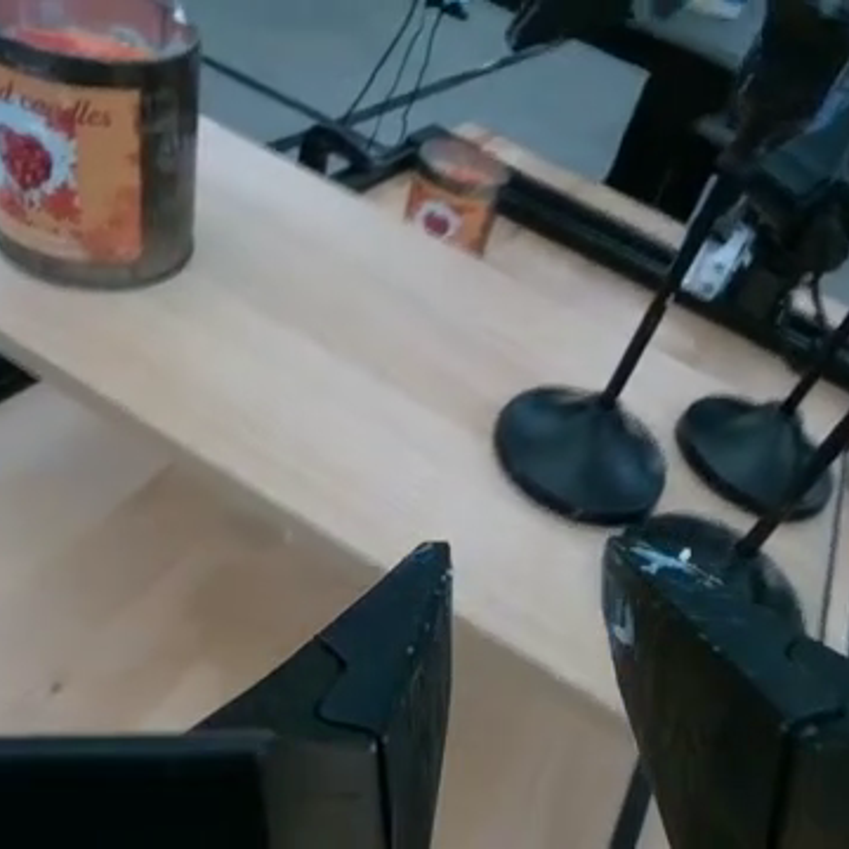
the bases seen at (581, 453) approach depth from the gripper tips - 16.0 centimetres
sideways alignment to the bases seen at (581, 453) - right by 3.6 centimetres
